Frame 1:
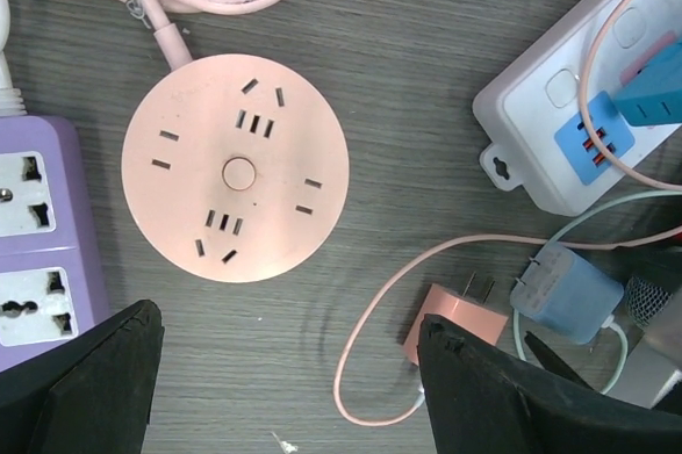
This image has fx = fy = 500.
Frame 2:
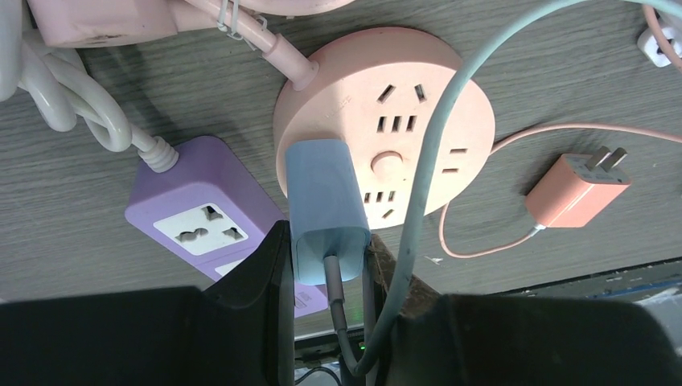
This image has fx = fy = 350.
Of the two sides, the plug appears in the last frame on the right.
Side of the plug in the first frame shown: right.
